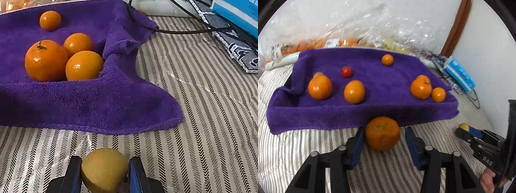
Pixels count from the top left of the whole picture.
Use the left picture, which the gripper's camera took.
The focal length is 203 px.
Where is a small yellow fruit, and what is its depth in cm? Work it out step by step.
Position in the image: (103, 171)
Edges: (81, 166), (125, 176)
Apparent size = sqrt((125 - 81)**2 + (176 - 166)**2) = 45 px
Real size ~ 2.5 cm
Distance from the camera = focal length * real size / apparent size = 203 * 2.5 / 45 = 11.3 cm
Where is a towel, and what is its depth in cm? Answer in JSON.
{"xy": [49, 98], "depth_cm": 14.5}
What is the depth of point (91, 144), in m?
0.15
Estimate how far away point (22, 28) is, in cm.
30.1
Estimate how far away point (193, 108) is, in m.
0.16
